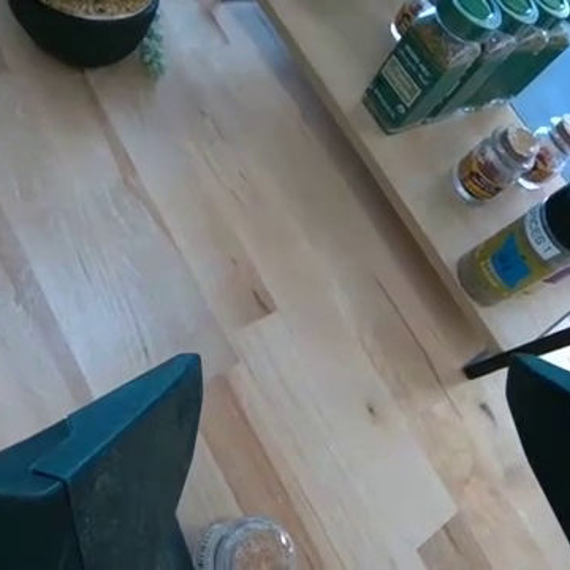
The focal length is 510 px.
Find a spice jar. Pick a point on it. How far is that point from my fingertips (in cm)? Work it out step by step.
Where the fingertips would meet: pixel (357, 373), depth ≈ 10.9 cm
Spice jar: pixel (497, 160), depth ≈ 38.2 cm
Ahead = object depth - fingertip depth = 38.2 - 10.9 = 27.3 cm
Right of the fingertips ≈ 13.1 cm
Down from the fingertips ≈ -11.2 cm
Total distance = √(ahead² + right² + down²) = √(27.3² + 13.1² + (-11.2)²) = 32.3 cm
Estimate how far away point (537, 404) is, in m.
0.094
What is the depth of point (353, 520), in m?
0.318
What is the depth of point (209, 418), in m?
0.308
